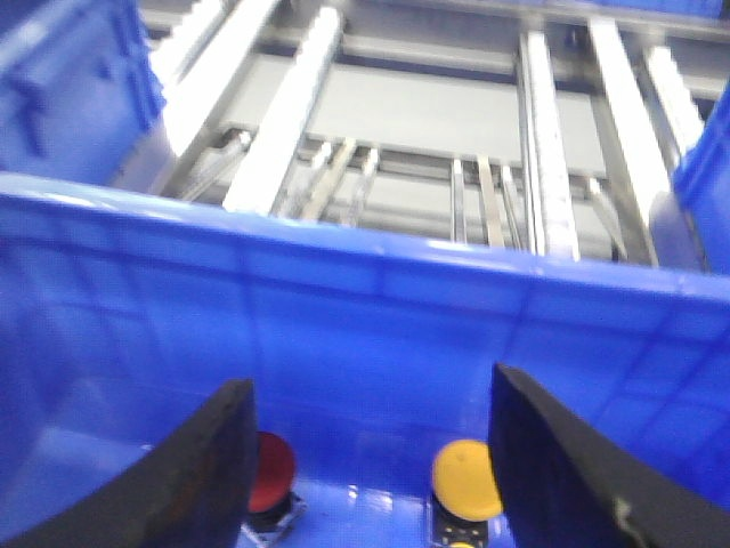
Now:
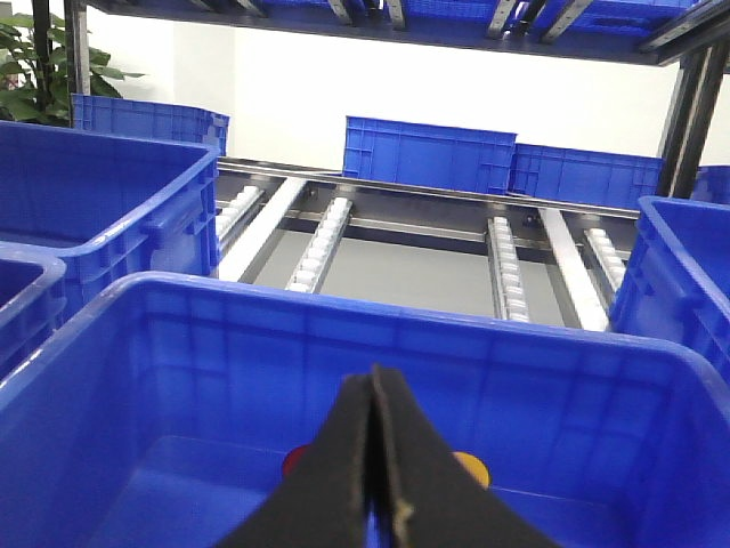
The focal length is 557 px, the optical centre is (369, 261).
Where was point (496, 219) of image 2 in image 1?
[531, 36]
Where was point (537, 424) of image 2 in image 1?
[583, 387]
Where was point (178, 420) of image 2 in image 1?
[96, 360]
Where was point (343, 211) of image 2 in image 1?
[332, 28]
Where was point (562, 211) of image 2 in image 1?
[619, 23]
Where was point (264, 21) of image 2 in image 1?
out of view
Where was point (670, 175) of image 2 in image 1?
out of view
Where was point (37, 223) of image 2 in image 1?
out of view
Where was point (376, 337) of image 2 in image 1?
[351, 281]
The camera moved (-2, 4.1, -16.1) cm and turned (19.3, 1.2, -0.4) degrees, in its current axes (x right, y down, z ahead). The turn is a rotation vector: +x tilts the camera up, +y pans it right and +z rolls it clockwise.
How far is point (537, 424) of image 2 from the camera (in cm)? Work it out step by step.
In image 1: (583, 387)
Lens distortion: small
Without the rotation = (583, 387) rotated by (-19.3, -1.2, 0.4) degrees = (599, 609)
Shift in y = 609 - 424 = 185 px
Pixels from centre = 609 - 261 = 348 px
Depth = (focal length × move down - pixels from centre × move ahead) / shift = (557 × 4.1 - 348 × (-16.1)) / 185 = (2283.7 - (-5602.8)) / 185 = 7886.5 / 185 = 42.6 cm
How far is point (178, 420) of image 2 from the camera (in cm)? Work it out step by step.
In image 1: (96, 360)
Lens distortion: small
Without the rotation = (96, 360) rotated by (-19.3, -1.2, 0.4) degrees = (43, 575)
Shift in y = 575 - 420 = 155 px
Pixels from centre = 575 - 261 = 314 px
Depth = (focal length × move down - pixels from centre × move ahead) / shift = (557 × 4.1 - 314 × (-16.1)) / 155 = (2283.7 - (-5055.4)) / 155 = 7339.1 / 155 = 47.3 cm
